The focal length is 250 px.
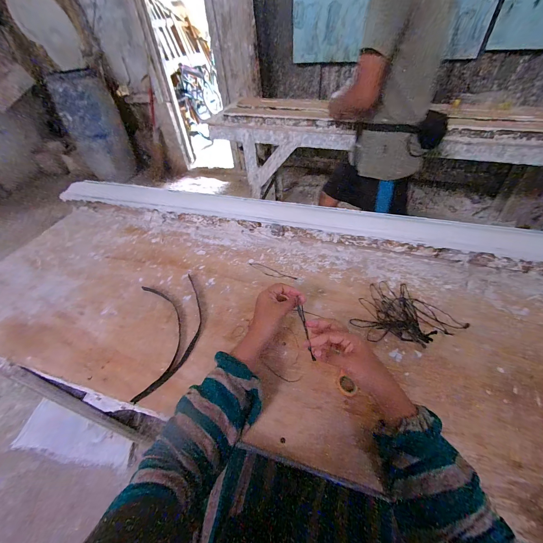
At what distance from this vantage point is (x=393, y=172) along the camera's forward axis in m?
1.02

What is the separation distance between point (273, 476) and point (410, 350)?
0.31 metres

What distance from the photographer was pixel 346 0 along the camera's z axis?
167.0cm

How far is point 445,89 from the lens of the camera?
1752 mm

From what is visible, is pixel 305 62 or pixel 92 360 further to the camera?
pixel 305 62

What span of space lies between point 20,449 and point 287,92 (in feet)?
9.15

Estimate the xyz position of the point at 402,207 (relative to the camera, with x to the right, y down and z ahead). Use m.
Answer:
(0.585, -0.288, 1.134)

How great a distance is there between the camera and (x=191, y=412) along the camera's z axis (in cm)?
35.3

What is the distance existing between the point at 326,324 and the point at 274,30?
7.954 ft

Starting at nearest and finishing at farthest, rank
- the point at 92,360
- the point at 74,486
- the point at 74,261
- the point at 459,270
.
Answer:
1. the point at 92,360
2. the point at 459,270
3. the point at 74,261
4. the point at 74,486

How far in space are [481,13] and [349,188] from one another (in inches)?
57.22

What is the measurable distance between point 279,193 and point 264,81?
906 mm

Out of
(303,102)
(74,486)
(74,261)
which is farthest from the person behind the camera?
(303,102)

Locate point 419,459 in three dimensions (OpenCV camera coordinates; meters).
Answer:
(0.181, 0.231, 0.311)

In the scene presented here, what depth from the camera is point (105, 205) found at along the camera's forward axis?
33.03 inches

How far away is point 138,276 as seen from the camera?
0.63 m

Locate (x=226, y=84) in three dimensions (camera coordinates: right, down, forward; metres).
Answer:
(-0.371, -1.559, 2.108)

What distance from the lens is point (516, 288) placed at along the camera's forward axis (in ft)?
1.83

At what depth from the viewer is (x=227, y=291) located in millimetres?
586

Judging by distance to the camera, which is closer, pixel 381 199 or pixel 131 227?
pixel 131 227

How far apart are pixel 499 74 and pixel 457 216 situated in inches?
38.83

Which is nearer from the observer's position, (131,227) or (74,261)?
(74,261)

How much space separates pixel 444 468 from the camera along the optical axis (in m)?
0.30
